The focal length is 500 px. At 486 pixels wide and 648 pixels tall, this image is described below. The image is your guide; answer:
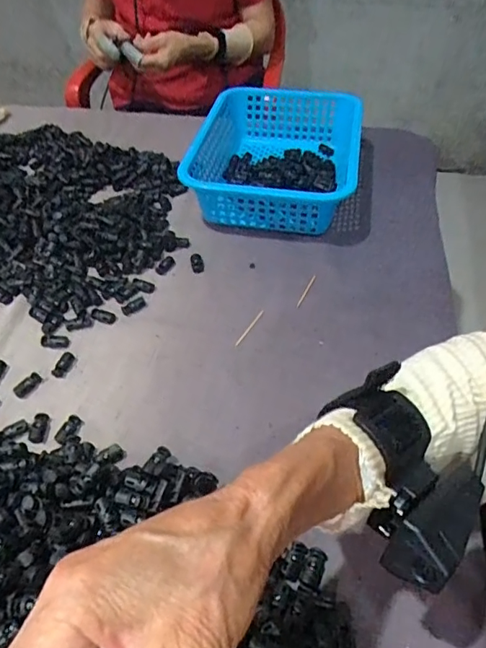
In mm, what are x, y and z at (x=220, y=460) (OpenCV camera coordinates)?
(-20, 120, 444)

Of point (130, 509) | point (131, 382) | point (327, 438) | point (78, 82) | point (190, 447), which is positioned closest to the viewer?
point (327, 438)

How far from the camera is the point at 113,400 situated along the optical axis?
19.12 inches

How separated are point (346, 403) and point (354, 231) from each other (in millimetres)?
445

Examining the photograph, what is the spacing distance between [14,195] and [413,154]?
2.139 feet

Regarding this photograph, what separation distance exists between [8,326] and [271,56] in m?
0.90

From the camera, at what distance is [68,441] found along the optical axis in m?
0.44

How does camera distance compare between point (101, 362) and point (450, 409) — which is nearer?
point (450, 409)

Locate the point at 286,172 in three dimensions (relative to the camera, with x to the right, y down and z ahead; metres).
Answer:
(0.063, -0.220, 0.730)

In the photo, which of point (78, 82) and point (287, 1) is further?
point (287, 1)

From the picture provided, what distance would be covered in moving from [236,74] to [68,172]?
0.56 metres

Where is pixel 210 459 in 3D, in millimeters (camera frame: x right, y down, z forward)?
(-28, 119, 445)

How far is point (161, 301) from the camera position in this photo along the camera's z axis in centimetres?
57.7

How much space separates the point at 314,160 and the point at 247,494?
65.5 centimetres

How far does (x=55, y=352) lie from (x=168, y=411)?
0.14 meters

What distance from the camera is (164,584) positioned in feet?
0.55

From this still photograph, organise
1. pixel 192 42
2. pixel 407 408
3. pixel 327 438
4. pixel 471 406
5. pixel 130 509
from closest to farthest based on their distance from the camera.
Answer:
pixel 327 438 < pixel 407 408 < pixel 471 406 < pixel 130 509 < pixel 192 42

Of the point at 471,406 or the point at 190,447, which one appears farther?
the point at 190,447

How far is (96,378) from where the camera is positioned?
504mm

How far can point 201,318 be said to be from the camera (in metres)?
0.56

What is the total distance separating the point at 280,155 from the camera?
2.595ft

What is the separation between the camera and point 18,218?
64.7 cm

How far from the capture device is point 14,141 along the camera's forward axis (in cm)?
84.8
